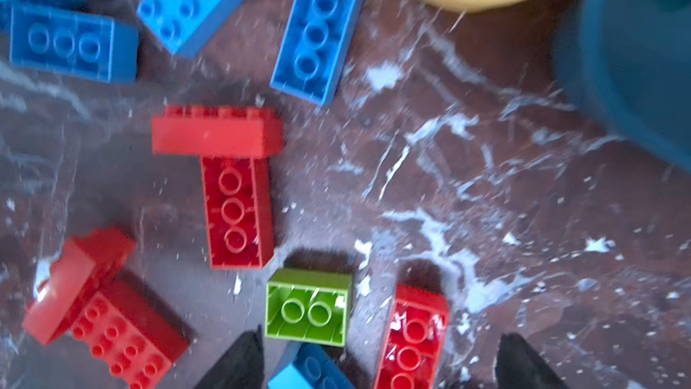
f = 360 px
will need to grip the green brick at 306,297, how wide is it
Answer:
approx. 4.9 cm
